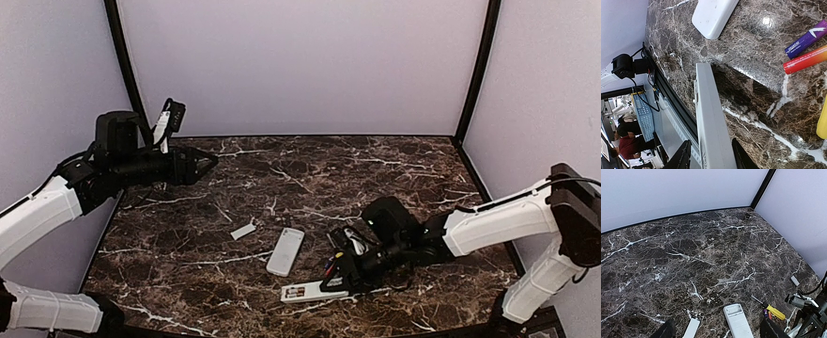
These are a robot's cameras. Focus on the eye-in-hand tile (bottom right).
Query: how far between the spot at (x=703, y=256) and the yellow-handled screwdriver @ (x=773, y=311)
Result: Close to 29.9 centimetres.
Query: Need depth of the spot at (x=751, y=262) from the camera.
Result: Maybe 52.5 centimetres.
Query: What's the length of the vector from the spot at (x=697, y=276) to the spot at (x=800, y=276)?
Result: I'd say 48.5 centimetres.
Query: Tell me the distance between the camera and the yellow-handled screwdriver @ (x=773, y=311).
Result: 39.0 centimetres or so.
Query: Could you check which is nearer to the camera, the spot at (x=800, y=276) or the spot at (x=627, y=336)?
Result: Looks like the spot at (x=627, y=336).
